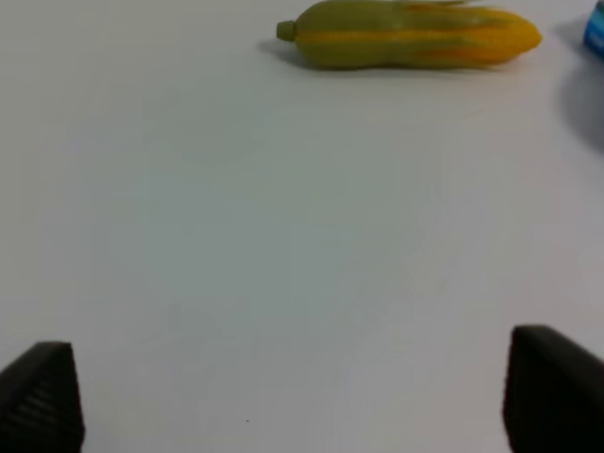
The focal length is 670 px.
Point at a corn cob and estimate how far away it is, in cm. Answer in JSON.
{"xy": [408, 34], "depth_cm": 46.9}
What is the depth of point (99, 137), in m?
0.458
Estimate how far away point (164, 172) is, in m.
0.437
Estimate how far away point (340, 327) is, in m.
0.363
